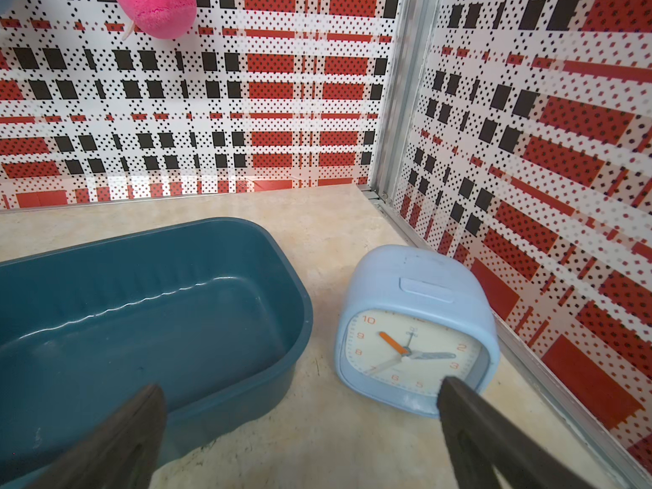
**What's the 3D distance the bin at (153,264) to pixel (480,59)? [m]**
0.417 metres

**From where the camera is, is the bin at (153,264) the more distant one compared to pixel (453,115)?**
no

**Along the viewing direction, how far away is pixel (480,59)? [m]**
0.355 metres

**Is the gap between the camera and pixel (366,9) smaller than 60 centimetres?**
yes

